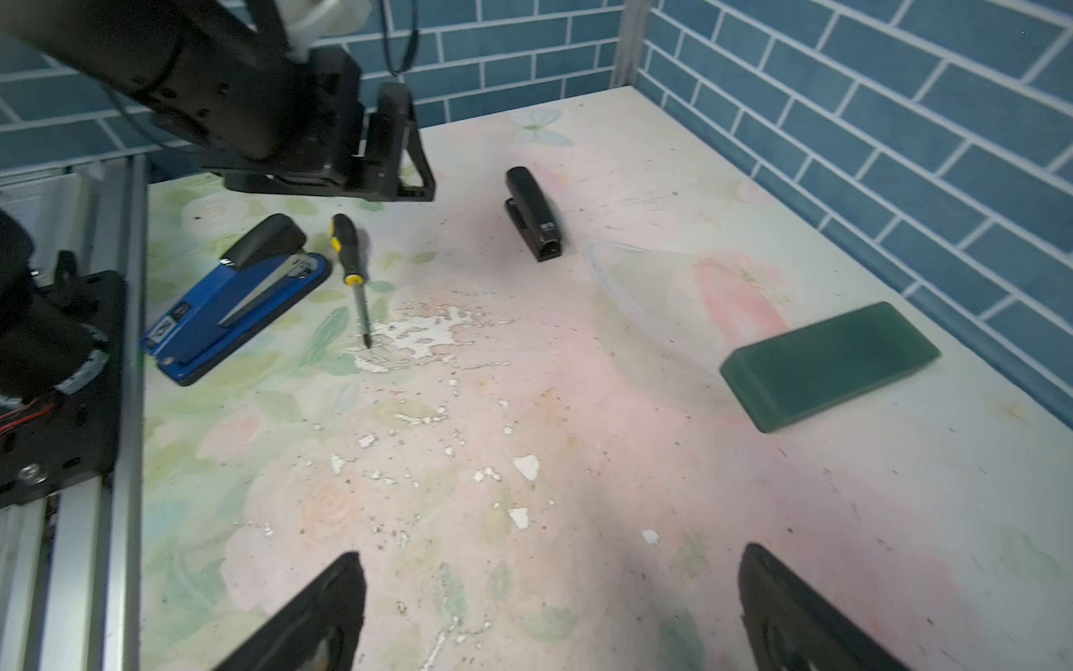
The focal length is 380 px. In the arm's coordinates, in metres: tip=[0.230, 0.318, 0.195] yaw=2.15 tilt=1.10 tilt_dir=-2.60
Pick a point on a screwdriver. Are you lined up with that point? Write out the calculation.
Screwdriver: at (344, 236)
Spot straight below the gripper: (520, 615)
Offset right in the image ≈ -0.194 m
Offset up in the image ≈ 0.308 m
Image right, in the arm's axes = (cos(yaw), sin(yaw)) = (cos(2.15), sin(2.15)) = (-0.547, 0.837)
Image up, in the arm's axes = (-sin(yaw), cos(yaw)) = (-0.837, -0.547)
Move = offset right * image right + offset up * image up = -0.194 * (-0.547, 0.837) + 0.308 * (-0.837, -0.547) = (-0.152, -0.331) m
New position = tip + move = (0.230, 0.318) + (-0.152, -0.331) = (0.078, -0.013) m
Distance to move = sqrt((-0.152)^2 + (-0.331)^2) = 0.364 m
Lined up (within 0.02 m)? 0.364 >= 0.02, so no
